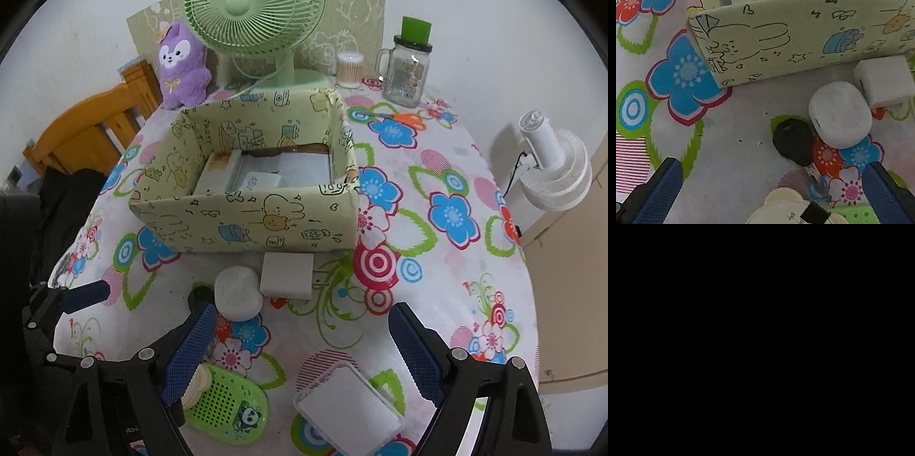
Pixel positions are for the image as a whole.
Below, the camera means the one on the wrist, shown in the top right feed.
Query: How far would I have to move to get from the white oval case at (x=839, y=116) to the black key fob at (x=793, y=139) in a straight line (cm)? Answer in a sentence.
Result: The distance of the white oval case at (x=839, y=116) from the black key fob at (x=793, y=139) is about 4.0 cm.
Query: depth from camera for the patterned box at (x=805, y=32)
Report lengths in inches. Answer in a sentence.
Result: The distance between the lens and the patterned box at (x=805, y=32) is 5.3 in.
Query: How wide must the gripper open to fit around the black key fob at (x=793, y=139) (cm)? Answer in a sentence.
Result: In reality, the black key fob at (x=793, y=139) is 3.5 cm wide.
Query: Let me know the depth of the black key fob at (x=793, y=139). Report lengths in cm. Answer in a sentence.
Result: The distance between the lens and the black key fob at (x=793, y=139) is 17.9 cm.
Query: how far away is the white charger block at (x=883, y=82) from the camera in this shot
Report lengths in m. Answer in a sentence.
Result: From the viewpoint of this photo, the white charger block at (x=883, y=82) is 0.173 m away.
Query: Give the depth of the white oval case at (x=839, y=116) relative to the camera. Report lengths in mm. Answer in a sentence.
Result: The z-distance from the camera to the white oval case at (x=839, y=116) is 169 mm.
